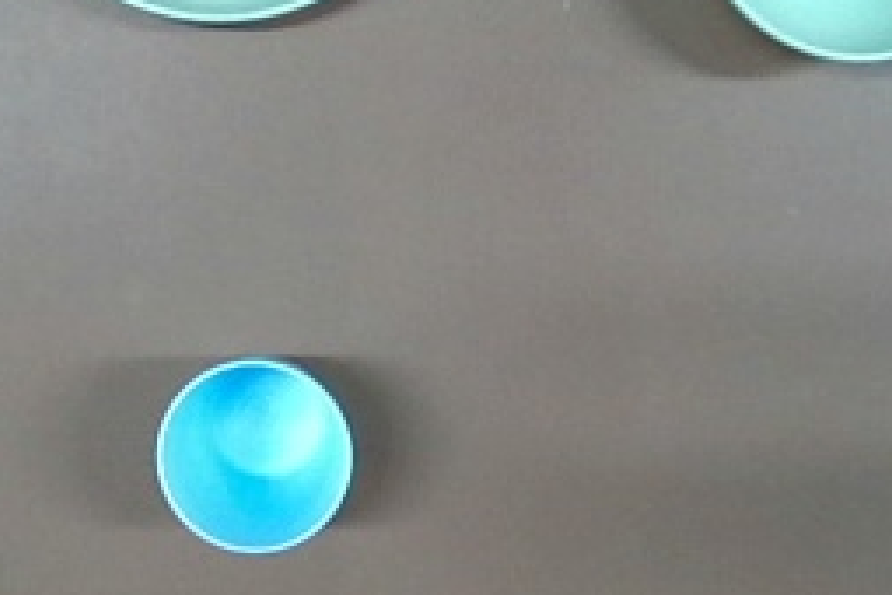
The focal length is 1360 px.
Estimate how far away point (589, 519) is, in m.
0.619
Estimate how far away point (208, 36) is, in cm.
60.0
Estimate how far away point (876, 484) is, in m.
0.614
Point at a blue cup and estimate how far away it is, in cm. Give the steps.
Pixel: (253, 442)
Opposite edges: (159, 455), (351, 455)
Size in the image = 351 - 159 = 192 px
Physical size ≈ 8.3 cm
Depth = focal length * physical size / size in the image = 1360 * 8.3 / 192 = 58.8 cm
